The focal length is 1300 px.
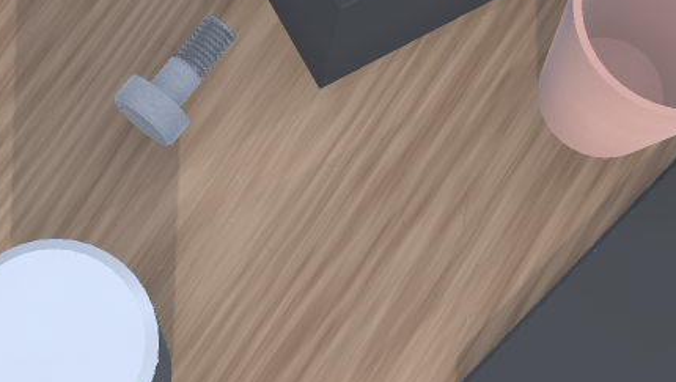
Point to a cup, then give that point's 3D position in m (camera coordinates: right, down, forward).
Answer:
(667,32), at (0.132, -0.064, 0.536)

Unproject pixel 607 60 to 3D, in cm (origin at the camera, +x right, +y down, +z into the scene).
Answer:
(11.2, -5.4, 55.5)

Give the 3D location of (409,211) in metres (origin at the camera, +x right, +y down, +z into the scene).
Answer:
(0.029, 0.008, 0.537)

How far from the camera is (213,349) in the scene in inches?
20.37

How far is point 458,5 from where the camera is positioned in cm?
53.7

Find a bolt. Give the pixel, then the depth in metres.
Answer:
[173,84], 0.517 metres

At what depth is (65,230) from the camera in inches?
20.57

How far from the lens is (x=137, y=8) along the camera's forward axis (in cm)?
54.6

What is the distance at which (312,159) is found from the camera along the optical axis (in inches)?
21.20

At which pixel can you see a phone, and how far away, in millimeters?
[640, 332], 526 millimeters

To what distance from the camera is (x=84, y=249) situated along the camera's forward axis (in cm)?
40.1

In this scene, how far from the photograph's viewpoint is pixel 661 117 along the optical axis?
1.493ft

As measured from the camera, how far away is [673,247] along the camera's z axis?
535 millimetres
